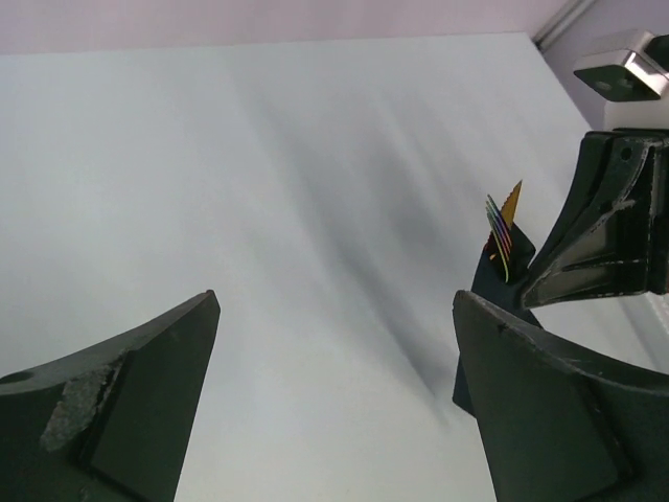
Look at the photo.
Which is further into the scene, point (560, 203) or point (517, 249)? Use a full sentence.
Out of point (560, 203) and point (517, 249), the one further from the camera is point (560, 203).
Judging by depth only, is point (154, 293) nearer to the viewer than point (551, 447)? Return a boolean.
False
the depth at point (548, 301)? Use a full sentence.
The estimated depth of point (548, 301) from the camera is 10.8 inches.
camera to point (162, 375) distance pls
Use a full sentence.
From the lens, point (162, 375) is about 4.1 inches away.
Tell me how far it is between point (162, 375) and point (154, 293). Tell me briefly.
Straight-line distance, point (162, 375) to point (154, 293): 9.4 inches.
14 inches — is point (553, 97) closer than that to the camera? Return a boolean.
False
